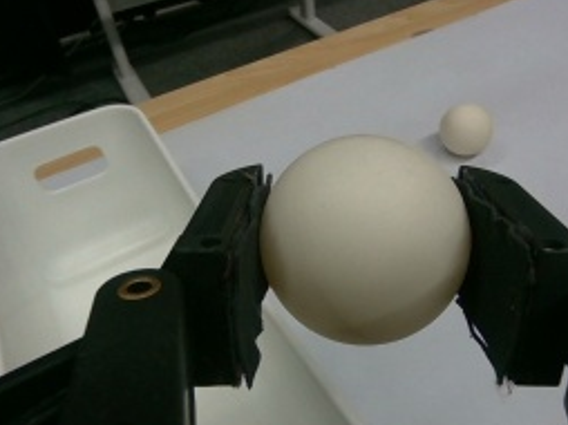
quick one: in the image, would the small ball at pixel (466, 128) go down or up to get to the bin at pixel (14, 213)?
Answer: down
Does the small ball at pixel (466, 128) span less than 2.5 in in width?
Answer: yes
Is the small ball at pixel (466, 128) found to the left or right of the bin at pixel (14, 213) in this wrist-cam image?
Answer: right
